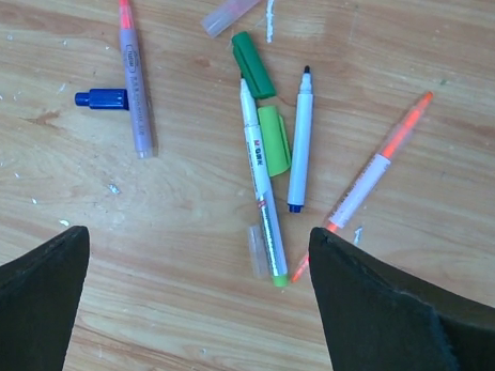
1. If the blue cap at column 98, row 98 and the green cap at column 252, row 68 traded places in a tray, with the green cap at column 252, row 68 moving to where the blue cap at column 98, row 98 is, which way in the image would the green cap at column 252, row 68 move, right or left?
Left
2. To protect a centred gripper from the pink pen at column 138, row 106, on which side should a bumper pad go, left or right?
Left
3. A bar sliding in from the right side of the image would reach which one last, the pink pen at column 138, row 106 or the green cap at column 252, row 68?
The pink pen
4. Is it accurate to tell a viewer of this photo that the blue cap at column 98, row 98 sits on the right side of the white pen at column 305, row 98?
No
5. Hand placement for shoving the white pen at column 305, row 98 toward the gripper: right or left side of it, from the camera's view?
Right
